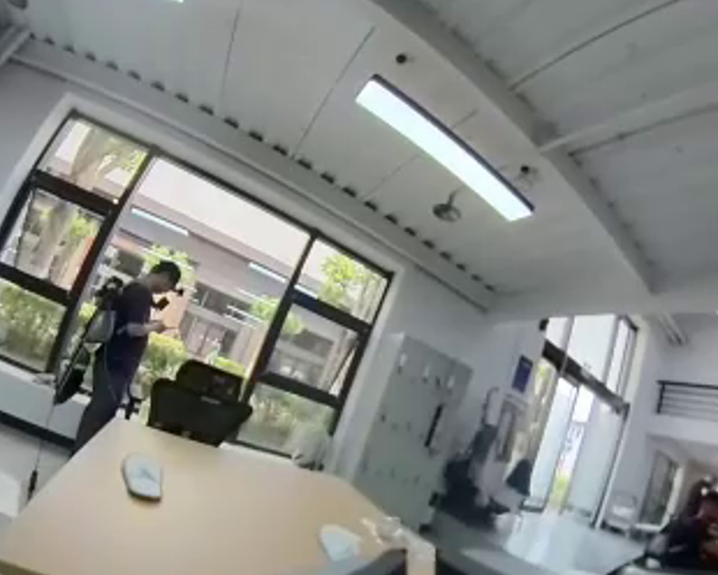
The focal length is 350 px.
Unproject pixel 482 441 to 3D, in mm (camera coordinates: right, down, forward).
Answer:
(1273, 1556, 3163)

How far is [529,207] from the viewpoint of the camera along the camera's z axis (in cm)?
184.1

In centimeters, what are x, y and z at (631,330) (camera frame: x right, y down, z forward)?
(414.6, 45.5, 438.8)

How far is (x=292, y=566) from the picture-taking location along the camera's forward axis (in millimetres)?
523

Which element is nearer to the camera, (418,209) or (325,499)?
(325,499)

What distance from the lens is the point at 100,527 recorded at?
1.393 feet

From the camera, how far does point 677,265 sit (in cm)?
194.6

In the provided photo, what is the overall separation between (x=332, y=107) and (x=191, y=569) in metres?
2.464

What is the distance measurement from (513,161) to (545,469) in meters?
3.993

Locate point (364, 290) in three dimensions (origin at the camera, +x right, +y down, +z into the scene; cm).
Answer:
(5.8, 3.2, 354.6)

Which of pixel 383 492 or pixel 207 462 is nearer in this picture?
pixel 207 462

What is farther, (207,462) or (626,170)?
(626,170)

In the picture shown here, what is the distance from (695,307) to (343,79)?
8.979 ft

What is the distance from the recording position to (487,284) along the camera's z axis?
3.607 m

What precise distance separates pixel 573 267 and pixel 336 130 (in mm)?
2136

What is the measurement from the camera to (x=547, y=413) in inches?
155.44

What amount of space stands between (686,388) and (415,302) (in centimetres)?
485.6

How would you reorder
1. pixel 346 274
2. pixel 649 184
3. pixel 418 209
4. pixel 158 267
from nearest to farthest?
pixel 649 184 → pixel 158 267 → pixel 418 209 → pixel 346 274

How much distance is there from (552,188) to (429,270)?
1.537 meters

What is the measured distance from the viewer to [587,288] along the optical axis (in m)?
2.678

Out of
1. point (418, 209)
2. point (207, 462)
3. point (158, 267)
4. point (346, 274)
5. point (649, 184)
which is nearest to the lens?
point (207, 462)

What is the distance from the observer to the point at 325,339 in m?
3.314

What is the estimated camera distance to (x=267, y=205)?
3226 mm
